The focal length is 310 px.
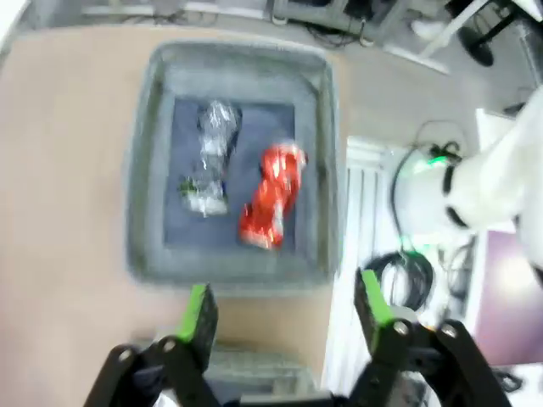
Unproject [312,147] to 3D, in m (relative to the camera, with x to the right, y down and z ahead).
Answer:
(0.053, -0.083, 0.403)

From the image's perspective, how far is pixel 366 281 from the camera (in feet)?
0.418

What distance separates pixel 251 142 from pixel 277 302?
210mm

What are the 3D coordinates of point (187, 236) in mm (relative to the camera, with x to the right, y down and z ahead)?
(-103, 34, 360)

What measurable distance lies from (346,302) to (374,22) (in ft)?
4.996

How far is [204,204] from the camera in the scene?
14.46 inches

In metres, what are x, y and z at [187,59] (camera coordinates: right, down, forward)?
(-0.111, -0.192, 0.350)

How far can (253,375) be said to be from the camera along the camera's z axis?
350mm

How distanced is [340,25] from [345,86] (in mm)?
1288

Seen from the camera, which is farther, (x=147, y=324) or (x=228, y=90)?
(x=228, y=90)

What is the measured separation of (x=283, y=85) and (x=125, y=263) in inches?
12.00

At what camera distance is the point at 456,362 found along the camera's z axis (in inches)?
2.98

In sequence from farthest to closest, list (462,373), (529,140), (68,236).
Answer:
(68,236), (529,140), (462,373)

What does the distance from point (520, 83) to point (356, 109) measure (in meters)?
1.898

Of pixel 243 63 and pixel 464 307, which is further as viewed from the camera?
pixel 464 307

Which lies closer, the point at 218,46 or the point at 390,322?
the point at 390,322

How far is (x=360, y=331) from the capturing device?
54.6 cm

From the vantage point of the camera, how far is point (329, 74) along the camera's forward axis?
1.183 ft

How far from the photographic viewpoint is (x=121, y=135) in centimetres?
36.5

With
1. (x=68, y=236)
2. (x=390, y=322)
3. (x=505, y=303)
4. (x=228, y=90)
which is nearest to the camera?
(x=390, y=322)

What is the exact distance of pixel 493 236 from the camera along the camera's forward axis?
1.848 ft

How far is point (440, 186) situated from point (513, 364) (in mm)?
515

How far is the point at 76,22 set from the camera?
1204 mm
